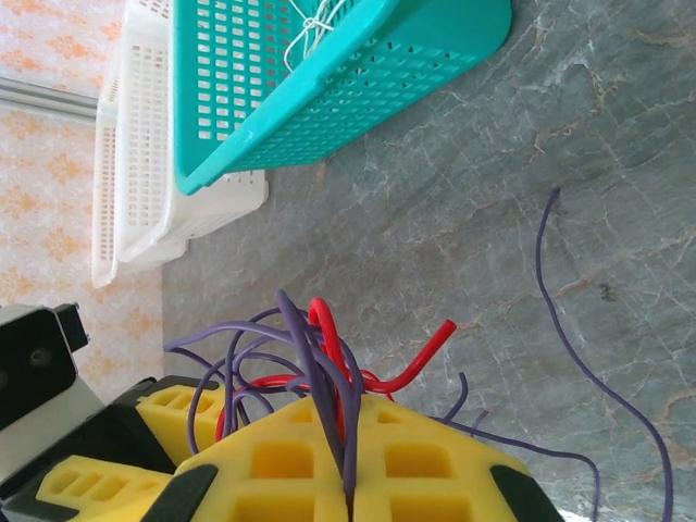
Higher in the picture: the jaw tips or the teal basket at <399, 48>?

In the picture, the teal basket at <399, 48> appears higher than the jaw tips.

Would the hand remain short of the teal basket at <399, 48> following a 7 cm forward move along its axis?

Yes

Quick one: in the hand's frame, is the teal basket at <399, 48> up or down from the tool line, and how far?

You'd move 7.4 cm up.

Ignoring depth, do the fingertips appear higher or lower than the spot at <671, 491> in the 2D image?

The fingertips are higher in the 2D image.

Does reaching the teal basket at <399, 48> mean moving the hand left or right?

Right, that's it.

